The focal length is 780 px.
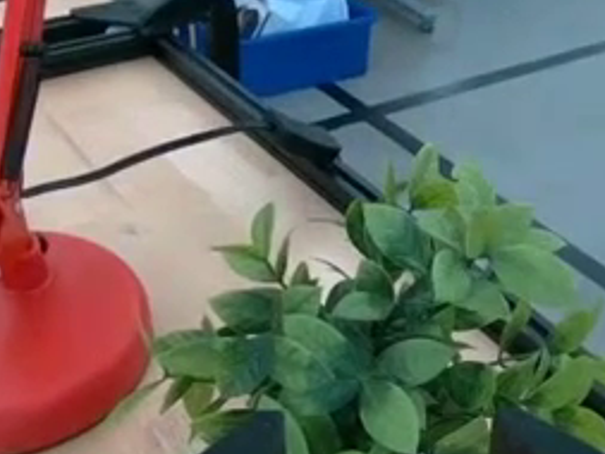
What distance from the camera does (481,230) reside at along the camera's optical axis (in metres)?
0.224

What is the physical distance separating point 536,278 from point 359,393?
0.197 ft

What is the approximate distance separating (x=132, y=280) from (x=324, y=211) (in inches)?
5.92

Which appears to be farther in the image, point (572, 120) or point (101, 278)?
point (572, 120)

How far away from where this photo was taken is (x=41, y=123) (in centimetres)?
58.8

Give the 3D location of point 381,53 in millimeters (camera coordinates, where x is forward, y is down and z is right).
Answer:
(2713, -584, 270)

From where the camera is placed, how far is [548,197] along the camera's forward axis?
2049 millimetres

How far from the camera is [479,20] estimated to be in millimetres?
2971

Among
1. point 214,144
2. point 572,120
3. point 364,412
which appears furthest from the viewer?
point 572,120

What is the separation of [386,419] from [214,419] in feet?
0.242

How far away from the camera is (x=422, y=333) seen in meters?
0.239

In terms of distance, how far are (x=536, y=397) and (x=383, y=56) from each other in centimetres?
254.9

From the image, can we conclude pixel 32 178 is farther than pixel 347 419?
Yes

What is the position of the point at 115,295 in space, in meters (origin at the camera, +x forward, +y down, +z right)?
(0.398, 0.036, -0.096)

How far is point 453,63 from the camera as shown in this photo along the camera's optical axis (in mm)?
2664

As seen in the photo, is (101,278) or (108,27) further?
(108,27)

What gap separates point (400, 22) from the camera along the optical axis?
2.922 meters

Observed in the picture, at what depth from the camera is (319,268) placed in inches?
18.30

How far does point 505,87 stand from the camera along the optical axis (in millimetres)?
2548

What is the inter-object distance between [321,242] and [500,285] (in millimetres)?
268

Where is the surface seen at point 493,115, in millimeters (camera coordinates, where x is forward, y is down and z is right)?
(2385, -332, 580)

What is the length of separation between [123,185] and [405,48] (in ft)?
7.714

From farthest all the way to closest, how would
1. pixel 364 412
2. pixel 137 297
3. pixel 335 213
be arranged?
pixel 335 213, pixel 137 297, pixel 364 412
